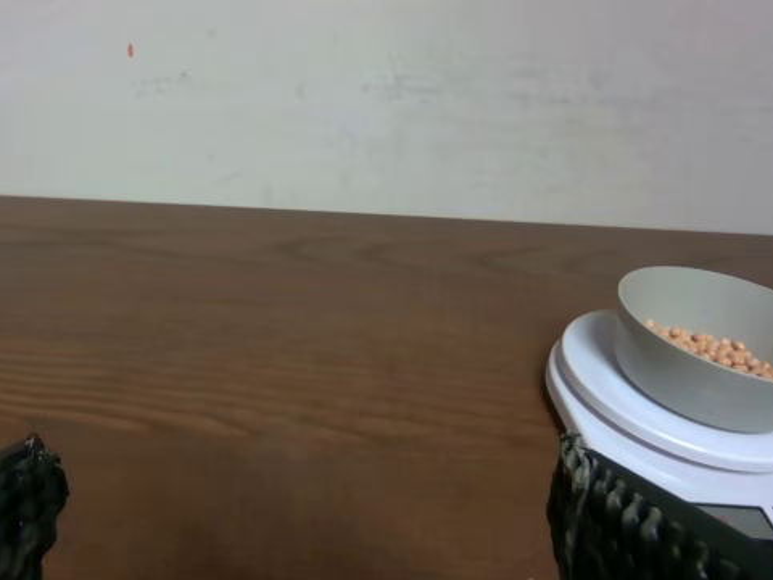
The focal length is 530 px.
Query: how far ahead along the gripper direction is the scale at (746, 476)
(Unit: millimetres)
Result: 130 millimetres.
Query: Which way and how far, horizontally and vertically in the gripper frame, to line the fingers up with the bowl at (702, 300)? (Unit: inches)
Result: Right by 10.4 inches, down by 3.5 inches.
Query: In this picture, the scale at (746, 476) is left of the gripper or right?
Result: Right.
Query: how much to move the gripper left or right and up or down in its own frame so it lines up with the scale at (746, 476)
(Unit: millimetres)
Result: Right by 227 millimetres, down by 133 millimetres.
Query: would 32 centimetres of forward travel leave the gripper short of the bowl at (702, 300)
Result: No.
